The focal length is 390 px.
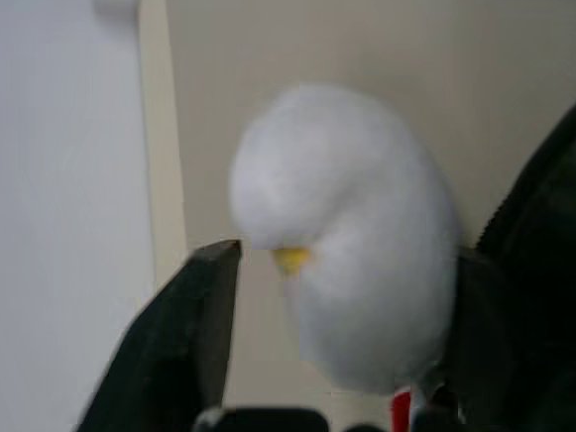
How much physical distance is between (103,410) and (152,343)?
1.2cm

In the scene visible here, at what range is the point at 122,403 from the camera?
0.204 ft

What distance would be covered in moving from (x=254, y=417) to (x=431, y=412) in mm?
30

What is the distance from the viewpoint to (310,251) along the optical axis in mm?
82

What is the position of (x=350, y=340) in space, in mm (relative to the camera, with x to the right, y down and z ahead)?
(13, 25, 79)

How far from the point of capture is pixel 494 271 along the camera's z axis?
0.076 metres

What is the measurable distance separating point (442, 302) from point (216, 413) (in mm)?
49

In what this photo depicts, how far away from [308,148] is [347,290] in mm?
30

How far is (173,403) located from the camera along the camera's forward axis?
0.068m

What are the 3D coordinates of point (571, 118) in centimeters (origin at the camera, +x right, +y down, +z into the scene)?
(6.7, -2.3, 9.0)

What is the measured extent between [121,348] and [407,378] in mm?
56

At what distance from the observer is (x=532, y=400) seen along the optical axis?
0.069 meters

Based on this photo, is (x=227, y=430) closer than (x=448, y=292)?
Yes

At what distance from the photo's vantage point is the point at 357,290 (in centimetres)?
7.8

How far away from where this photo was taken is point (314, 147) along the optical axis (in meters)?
0.078

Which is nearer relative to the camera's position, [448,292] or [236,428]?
[236,428]

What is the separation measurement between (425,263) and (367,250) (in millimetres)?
13

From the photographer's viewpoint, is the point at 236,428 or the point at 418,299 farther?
the point at 418,299

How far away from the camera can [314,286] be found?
3.17 inches

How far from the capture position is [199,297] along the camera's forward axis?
69 millimetres

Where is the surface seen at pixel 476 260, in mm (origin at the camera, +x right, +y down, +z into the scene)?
(39, 9, 79)
